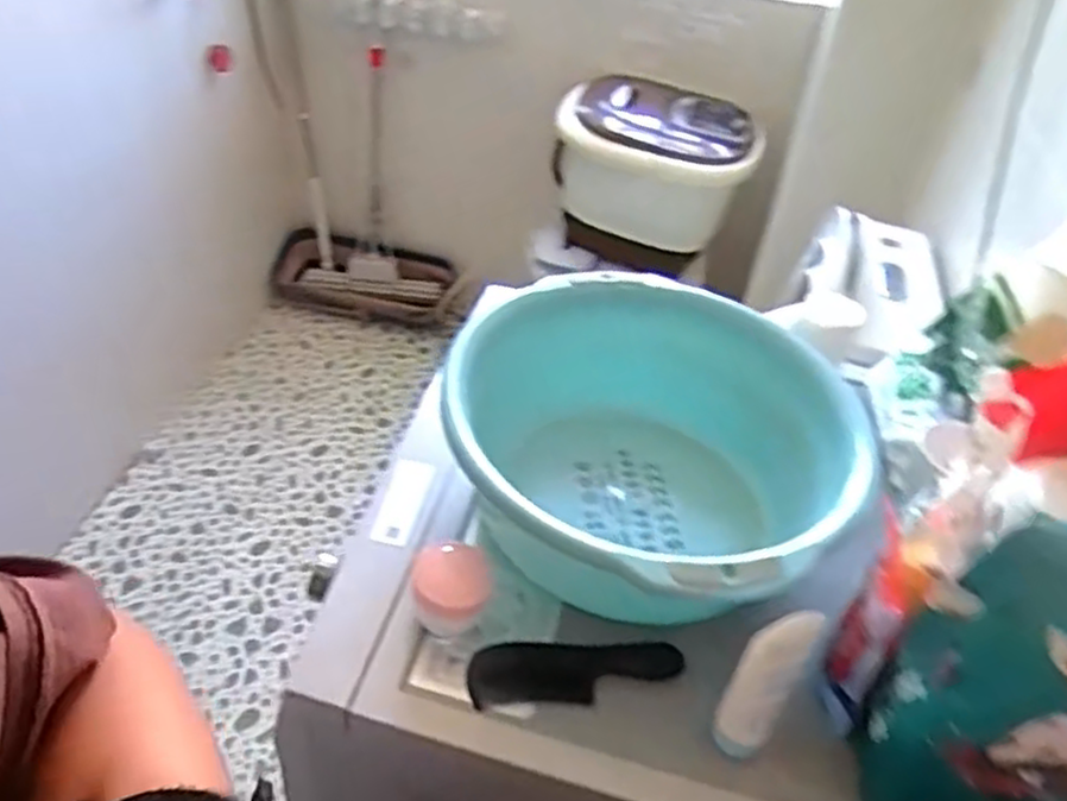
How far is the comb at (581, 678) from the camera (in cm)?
71.4
